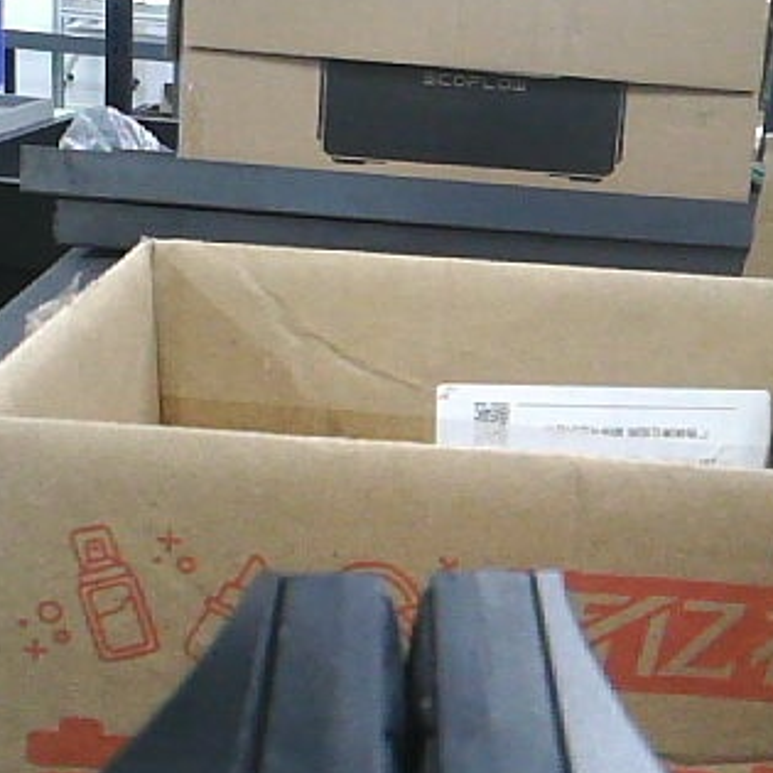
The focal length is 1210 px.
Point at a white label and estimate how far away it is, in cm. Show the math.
Location: (710, 428)
Edge pixels: (437, 419), (768, 430)
Span in pixels = √((768 - 437)² + (430 - 419)²) = 331 px
True span ≈ 9.8 cm
Depth = focal length · true span / span in pixels = 1210 · 9.8 / 331 = 35.8 cm
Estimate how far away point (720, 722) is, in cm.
22.9
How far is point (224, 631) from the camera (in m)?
0.09
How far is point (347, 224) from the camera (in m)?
0.97
